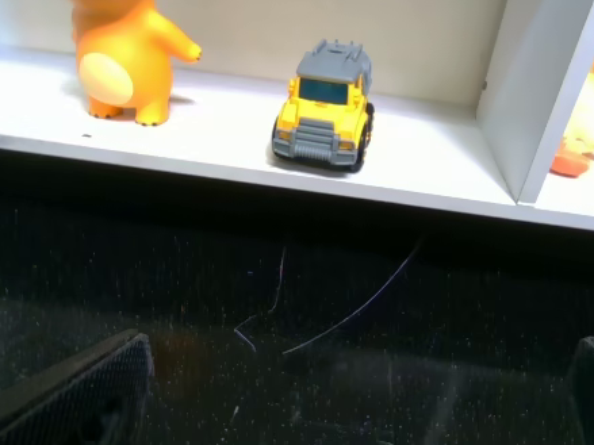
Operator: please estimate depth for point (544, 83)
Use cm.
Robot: 26.1cm.
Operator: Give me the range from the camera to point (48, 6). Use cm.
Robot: 46.4cm.
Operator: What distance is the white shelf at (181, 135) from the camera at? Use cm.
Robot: 33.5cm.
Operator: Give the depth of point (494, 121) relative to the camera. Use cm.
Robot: 35.4cm.
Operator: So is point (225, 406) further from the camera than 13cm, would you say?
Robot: Yep.
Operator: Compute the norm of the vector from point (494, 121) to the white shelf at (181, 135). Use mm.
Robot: 251mm.
